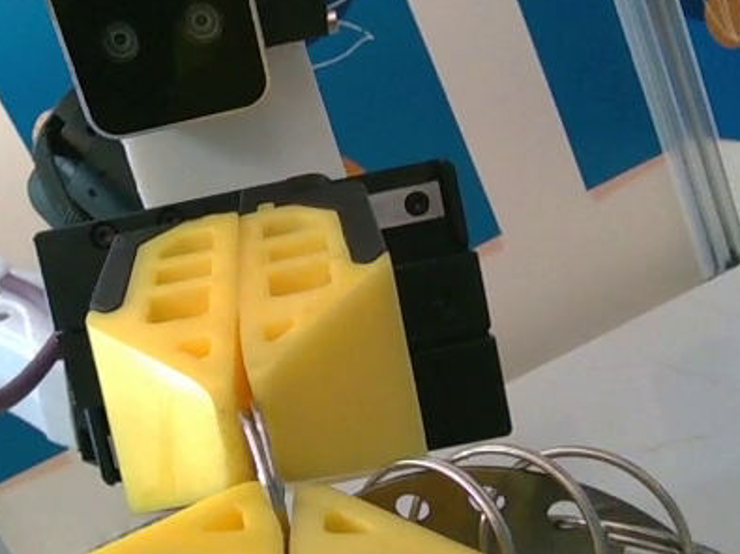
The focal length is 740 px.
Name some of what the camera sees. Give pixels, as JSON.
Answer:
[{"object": "keyring", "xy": [568, 526]}]

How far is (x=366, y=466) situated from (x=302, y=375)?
0.018m

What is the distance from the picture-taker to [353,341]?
106 millimetres

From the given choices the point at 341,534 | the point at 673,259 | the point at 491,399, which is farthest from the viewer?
the point at 673,259

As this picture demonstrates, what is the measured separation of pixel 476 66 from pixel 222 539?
764 mm

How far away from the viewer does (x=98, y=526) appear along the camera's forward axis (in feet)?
2.657

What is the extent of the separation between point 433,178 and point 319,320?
0.085 meters

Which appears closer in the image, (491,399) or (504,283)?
(491,399)

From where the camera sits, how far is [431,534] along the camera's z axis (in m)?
0.079

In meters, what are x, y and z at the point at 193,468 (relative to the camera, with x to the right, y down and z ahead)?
(-0.024, 0.026, 0.098)

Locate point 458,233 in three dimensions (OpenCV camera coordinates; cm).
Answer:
(2.1, -1.1, 18.0)

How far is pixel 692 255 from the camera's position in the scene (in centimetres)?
90.9

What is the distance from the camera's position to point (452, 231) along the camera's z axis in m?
0.180

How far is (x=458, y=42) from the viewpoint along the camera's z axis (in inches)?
30.48

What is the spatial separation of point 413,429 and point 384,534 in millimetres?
36

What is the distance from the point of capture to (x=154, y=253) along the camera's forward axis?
136mm

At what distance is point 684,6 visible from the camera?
0.780 m

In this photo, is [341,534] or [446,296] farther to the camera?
[446,296]
